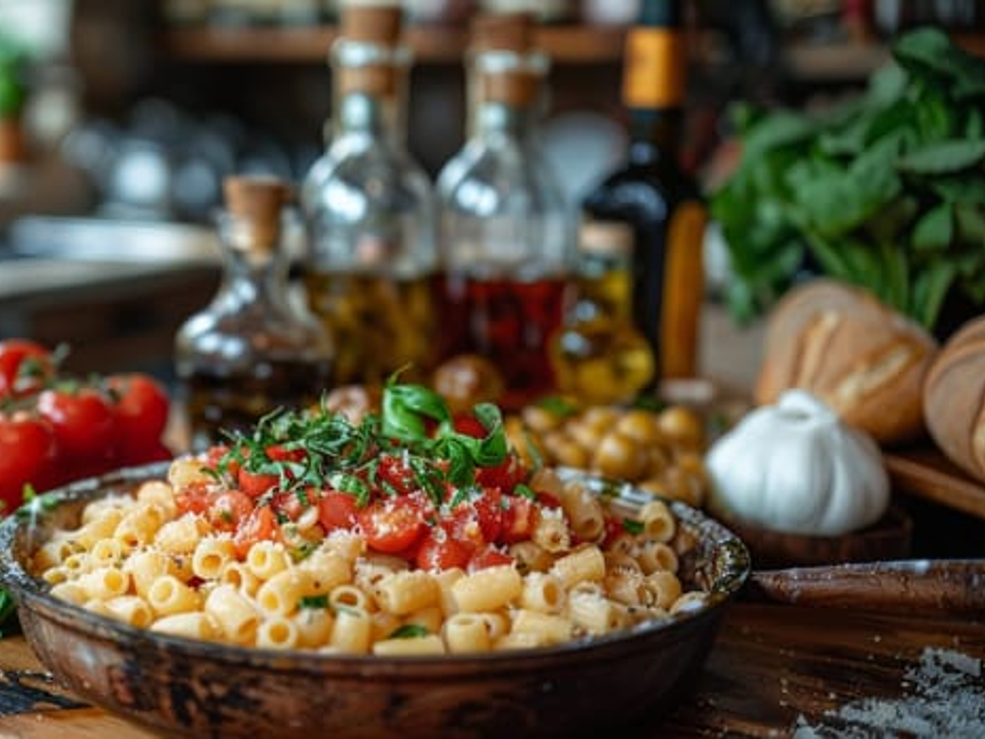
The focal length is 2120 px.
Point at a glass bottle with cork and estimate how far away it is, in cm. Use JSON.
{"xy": [506, 216], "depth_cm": 116.3}
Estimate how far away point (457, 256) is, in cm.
117.4
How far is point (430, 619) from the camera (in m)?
0.740
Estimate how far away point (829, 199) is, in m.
1.067
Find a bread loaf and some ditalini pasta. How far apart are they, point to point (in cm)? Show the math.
Bread loaf: pixel (848, 357), depth ≈ 101.2 cm
Ditalini pasta: pixel (368, 547), depth ≈ 76.6 cm
Offset across the image ≈ 25.1 cm
Depth offset = 101.2 - 76.6 = 24.6 cm
Straight-line distance = sqrt(offset across the image^2 + depth offset^2) = sqrt(25.1^2 + 24.6^2) = 35.1 cm
